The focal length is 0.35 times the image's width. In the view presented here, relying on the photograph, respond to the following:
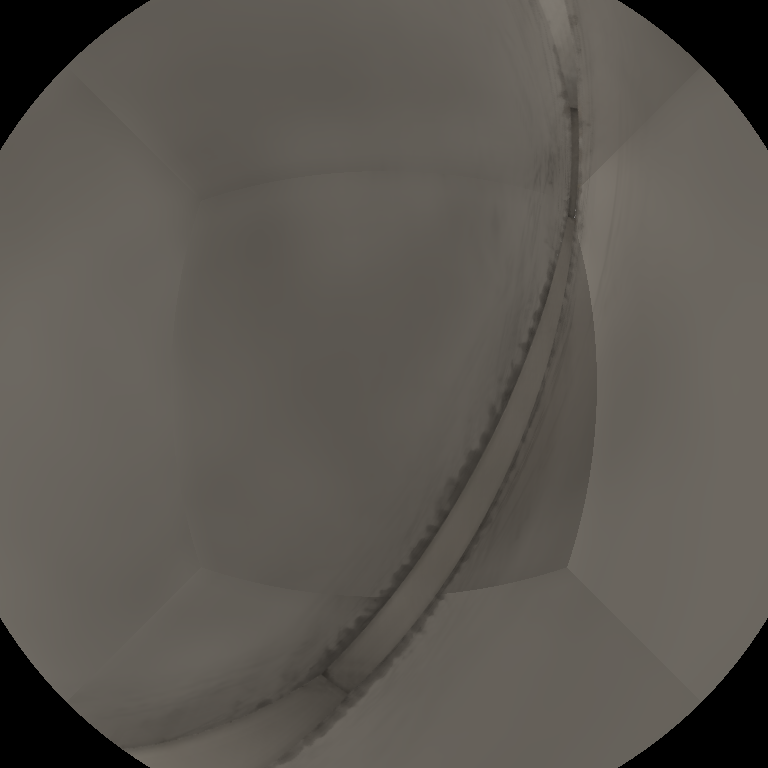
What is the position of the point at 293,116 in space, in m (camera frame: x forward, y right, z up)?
(0.073, -0.040, 0.119)

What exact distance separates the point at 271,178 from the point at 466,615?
349 mm

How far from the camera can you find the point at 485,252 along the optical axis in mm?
321

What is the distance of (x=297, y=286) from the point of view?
12.1cm

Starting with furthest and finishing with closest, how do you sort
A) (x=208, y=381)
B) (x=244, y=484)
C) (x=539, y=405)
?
1. (x=539, y=405)
2. (x=244, y=484)
3. (x=208, y=381)

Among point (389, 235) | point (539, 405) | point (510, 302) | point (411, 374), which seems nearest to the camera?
point (389, 235)

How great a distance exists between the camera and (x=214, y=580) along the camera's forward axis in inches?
5.03

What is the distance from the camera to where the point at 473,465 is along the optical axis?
1139mm

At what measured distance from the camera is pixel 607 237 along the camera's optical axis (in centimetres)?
21.8

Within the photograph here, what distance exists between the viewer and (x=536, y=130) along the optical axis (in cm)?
40.1

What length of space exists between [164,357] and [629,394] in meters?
0.20

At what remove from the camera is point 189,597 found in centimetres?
11.0

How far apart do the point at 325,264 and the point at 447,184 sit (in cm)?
15.5

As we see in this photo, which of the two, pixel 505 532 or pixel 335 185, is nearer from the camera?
pixel 335 185

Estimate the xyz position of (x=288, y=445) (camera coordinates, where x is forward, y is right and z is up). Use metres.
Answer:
(0.155, -0.058, -0.037)

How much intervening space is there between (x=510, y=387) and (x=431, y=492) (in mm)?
945

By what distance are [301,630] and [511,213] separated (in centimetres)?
78.0

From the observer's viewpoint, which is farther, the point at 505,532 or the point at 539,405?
the point at 539,405

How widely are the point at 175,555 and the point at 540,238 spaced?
3.778 ft

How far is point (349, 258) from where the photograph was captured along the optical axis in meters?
0.14

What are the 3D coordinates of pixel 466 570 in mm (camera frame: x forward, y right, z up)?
(457, 173, -391)

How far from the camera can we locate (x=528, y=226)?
532 mm

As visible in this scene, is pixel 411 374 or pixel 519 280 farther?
pixel 519 280
